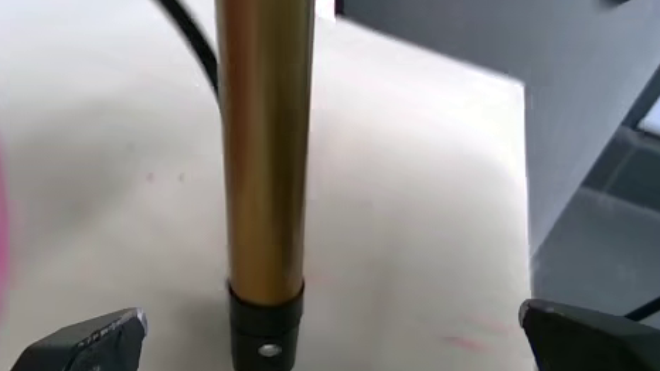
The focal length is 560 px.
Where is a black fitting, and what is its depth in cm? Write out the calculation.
Position in the image: (264, 330)
Opposite edges: (231, 332), (298, 332)
Size in pixels = 298 - 231 = 67 px
Actual size ≈ 2.6 cm
Distance from the camera = focal length × actual size / size in pixels = 560 × 2.6 / 67 = 21.7 cm
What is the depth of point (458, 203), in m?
0.397
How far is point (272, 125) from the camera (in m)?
0.155
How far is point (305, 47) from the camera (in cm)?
14.7
